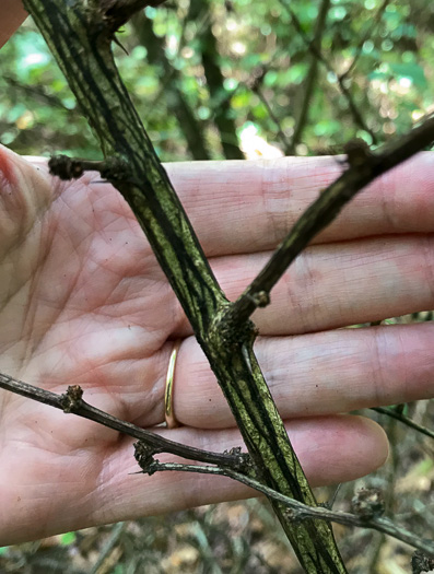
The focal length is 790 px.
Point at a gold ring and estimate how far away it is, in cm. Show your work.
Pixel: (171, 388)
Endpoints: (168, 428), (175, 341)
Apparent size = sqrt((175 - 168)^2 + (428 - 341)^2) = 87 px
Actual size ≈ 1.9 cm
Depth = focal length * actual size / apparent size = 790 * 1.9 / 87 = 17.3 cm
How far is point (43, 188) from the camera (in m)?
0.17
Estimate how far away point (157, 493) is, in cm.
17.0
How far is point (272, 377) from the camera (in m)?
0.17
